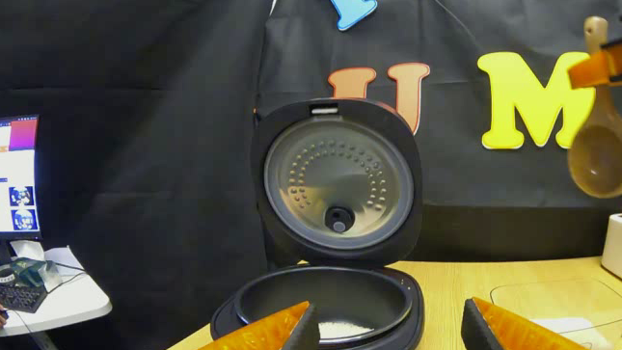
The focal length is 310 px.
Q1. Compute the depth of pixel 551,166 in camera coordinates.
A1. 22.9 inches

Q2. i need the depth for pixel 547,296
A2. 16.6 inches

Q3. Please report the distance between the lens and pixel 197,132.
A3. 36.8 inches

